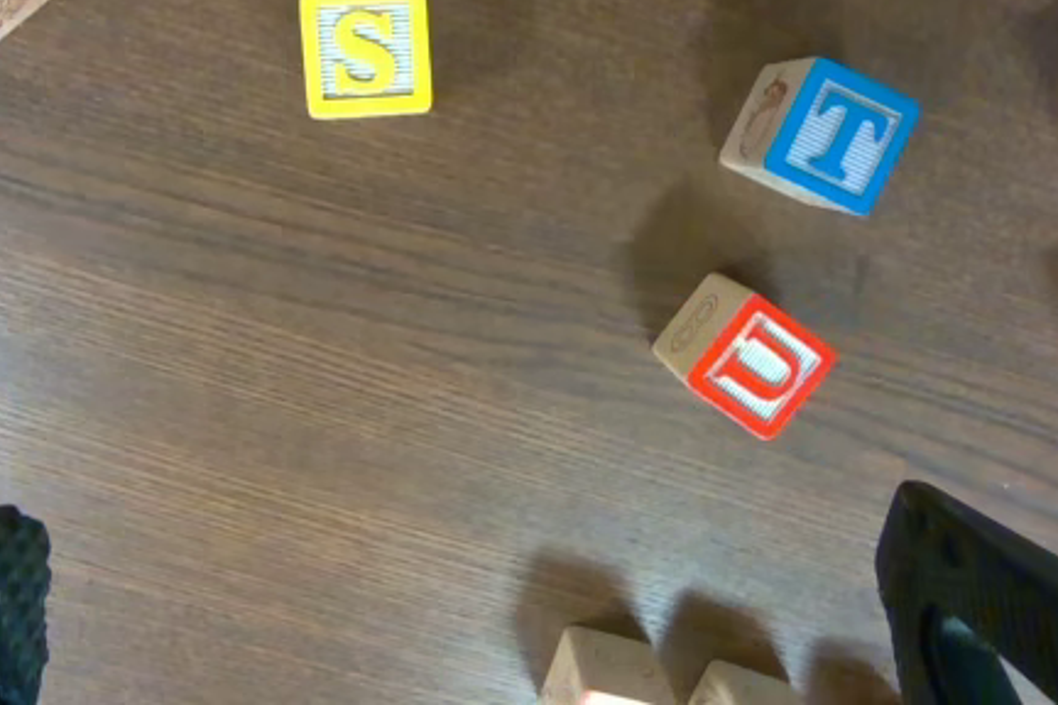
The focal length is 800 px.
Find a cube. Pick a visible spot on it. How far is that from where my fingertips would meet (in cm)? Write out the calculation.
Where the fingertips would meet: at (431, 547), depth ≈ 9.5 cm
Cube: at (821, 130), depth ≈ 19.6 cm
Forward = object depth - fingertip depth = 19.6 - 9.5 = 10.1 cm
Right of the fingertips ≈ 9.5 cm
Down from the fingertips ≈ -6.7 cm
Straight-line distance = sqrt(forward^2 + right^2 + down^2) = sqrt(10.1^2 + 9.5^2 + (-6.7)^2) = 15.4 cm
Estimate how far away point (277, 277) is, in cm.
23.1
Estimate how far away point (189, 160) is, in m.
0.23
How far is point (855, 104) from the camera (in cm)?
19.4
